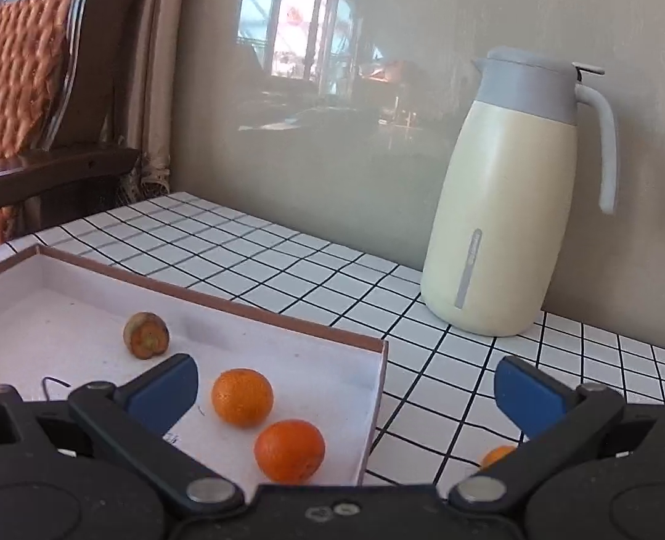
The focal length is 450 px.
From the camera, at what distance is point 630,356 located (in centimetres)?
42.2

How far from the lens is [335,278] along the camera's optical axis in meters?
0.516

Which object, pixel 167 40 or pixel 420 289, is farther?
pixel 167 40

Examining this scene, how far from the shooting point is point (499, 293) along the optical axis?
0.415 m

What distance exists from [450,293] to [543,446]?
0.378 meters

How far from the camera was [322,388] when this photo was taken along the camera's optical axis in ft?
1.095

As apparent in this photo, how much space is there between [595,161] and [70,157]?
2.275 feet

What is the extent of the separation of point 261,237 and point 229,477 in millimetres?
384

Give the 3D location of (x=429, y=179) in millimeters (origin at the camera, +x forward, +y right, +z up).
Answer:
(565, 122, 113)

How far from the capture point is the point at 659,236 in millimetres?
441

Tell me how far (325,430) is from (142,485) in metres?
0.253

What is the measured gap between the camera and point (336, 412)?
314mm

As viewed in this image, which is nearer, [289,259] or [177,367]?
[177,367]

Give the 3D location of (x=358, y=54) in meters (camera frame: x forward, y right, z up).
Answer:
(0.560, 0.033, 0.283)

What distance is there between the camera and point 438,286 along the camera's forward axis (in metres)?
0.451

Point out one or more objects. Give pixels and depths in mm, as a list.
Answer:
- greenish fruit (146, 336): 328 mm
- tray (260, 336): 346 mm
- cream jug (506, 214): 391 mm

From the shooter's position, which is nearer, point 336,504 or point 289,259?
point 336,504

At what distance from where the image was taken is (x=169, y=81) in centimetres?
68.8
